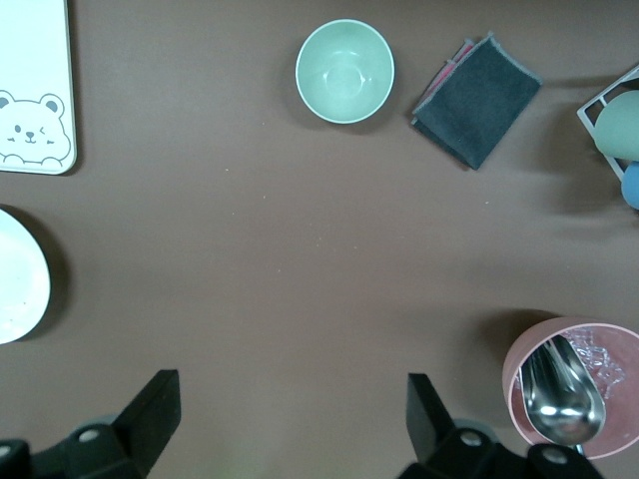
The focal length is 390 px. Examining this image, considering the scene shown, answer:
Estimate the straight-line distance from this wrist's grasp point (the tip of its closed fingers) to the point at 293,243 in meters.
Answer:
0.414

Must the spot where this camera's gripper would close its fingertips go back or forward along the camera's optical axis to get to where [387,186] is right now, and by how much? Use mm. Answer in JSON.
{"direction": "forward", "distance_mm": 387}

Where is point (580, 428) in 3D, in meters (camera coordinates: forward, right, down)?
(0.512, 0.346, 0.251)

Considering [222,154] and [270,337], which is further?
[270,337]

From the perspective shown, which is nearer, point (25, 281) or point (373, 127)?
point (373, 127)

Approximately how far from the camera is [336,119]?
50.8 cm

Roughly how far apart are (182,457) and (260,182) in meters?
0.487

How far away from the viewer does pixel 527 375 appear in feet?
1.754

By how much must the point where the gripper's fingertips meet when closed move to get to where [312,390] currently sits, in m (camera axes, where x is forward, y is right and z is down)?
(0.454, -0.005, 0.180)

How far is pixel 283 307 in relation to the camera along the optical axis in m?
0.592

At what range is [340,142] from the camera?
0.541m

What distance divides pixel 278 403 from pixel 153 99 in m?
0.500

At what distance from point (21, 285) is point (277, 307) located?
0.398m

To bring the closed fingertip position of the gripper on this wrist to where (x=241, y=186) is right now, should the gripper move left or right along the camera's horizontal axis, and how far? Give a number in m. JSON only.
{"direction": "left", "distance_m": 0.106}

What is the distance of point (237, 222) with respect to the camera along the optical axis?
56.9 cm

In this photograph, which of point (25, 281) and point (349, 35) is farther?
point (25, 281)

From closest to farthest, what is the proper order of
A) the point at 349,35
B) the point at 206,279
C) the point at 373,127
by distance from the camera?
the point at 349,35 < the point at 373,127 < the point at 206,279

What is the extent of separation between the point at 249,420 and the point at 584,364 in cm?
52.2

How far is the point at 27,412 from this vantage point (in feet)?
2.124

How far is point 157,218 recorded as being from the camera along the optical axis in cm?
57.4

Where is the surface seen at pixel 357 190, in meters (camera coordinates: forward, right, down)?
(0.553, 0.051, -0.073)

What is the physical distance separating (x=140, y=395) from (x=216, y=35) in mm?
521

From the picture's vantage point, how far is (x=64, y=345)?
2.038 feet

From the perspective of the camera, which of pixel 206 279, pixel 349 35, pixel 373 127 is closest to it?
pixel 349 35

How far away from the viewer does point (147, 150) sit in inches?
21.83

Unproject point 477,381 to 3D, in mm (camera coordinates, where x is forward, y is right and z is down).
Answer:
(603, 244, 221)

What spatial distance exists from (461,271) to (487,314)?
8.0cm
